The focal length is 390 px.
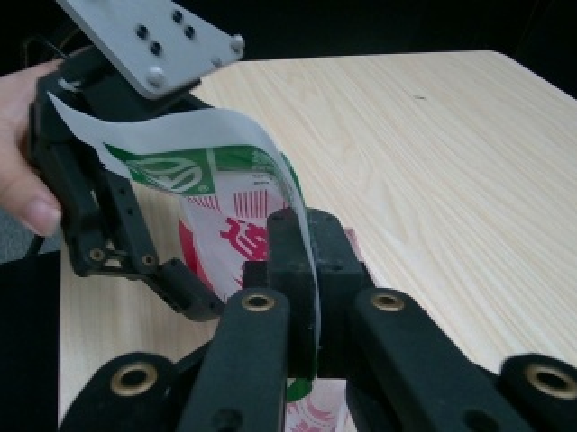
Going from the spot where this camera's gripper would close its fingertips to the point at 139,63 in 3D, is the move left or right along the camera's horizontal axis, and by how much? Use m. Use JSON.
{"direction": "left", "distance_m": 0.054}

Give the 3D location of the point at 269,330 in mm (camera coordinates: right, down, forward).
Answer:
(-3, 19, 64)

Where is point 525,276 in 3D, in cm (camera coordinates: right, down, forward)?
(17.2, 4.4, 29.5)

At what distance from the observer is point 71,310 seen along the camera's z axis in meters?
0.223

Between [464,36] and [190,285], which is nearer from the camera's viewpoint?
[190,285]

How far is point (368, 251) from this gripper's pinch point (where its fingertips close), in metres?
0.185

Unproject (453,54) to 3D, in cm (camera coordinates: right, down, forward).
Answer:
(23.3, -22.9, 56.9)

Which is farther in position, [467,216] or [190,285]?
[467,216]

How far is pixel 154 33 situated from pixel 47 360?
10.70 inches

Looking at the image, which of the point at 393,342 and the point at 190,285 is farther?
the point at 190,285

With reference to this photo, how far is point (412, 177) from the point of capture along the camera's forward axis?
0.356m

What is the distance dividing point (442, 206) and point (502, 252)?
5.7cm

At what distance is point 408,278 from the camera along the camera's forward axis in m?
0.277

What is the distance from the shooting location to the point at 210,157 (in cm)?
10.2

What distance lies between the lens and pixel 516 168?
39.0 cm

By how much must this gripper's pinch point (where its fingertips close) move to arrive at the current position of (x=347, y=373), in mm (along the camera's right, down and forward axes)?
(10, 25, -33)

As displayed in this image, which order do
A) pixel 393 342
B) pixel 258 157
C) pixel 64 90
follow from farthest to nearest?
pixel 64 90 → pixel 258 157 → pixel 393 342

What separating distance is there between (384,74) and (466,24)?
3.513 ft

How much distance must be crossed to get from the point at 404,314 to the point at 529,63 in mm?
1624

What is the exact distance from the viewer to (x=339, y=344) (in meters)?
0.082

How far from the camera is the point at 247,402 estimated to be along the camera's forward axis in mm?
50

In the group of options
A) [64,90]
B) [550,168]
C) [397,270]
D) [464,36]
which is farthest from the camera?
[464,36]

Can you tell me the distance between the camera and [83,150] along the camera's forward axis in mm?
169

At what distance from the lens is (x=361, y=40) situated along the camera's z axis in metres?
1.294

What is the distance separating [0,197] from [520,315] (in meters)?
0.310

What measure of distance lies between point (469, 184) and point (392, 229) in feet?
0.348

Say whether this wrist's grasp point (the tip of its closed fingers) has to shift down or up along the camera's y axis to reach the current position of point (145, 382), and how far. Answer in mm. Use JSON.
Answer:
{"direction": "down", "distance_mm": 18}
